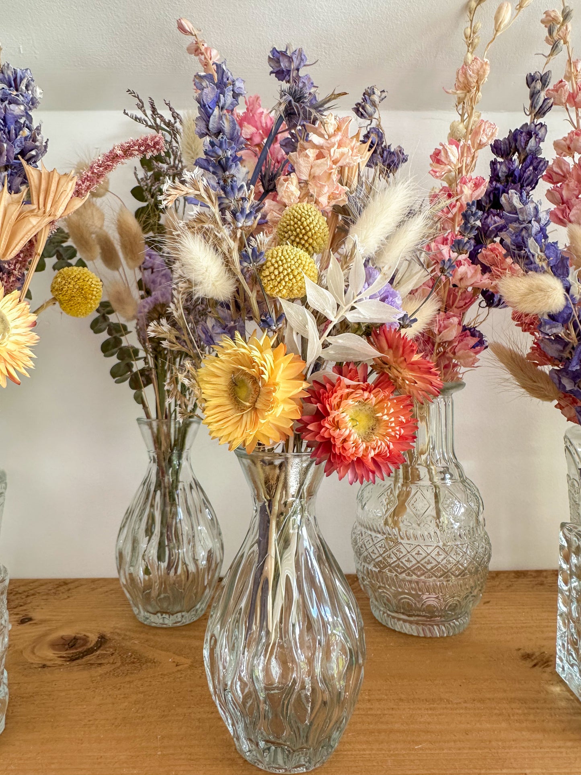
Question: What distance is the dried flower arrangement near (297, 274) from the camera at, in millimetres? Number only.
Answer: 335

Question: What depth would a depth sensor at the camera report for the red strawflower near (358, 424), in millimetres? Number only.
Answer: 340

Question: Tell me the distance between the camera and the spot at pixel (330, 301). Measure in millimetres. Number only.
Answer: 339

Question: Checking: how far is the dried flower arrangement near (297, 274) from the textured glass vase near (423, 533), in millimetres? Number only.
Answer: 207

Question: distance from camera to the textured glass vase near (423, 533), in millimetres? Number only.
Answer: 479

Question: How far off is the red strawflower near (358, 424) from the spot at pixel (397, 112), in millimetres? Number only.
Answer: 304

